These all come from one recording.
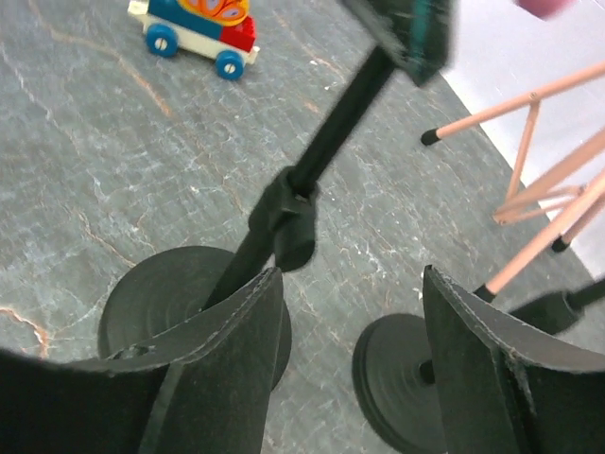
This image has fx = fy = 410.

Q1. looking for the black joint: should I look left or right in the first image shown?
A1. Right

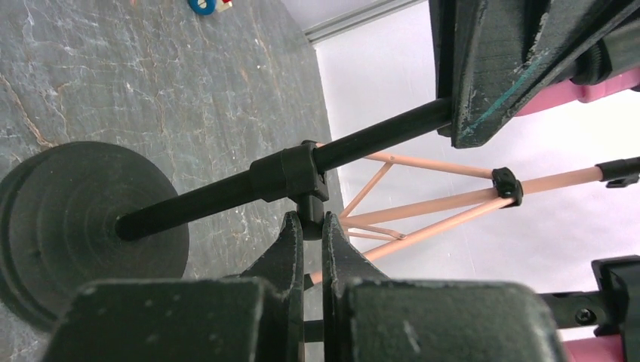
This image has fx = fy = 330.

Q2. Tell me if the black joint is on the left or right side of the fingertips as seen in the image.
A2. Right

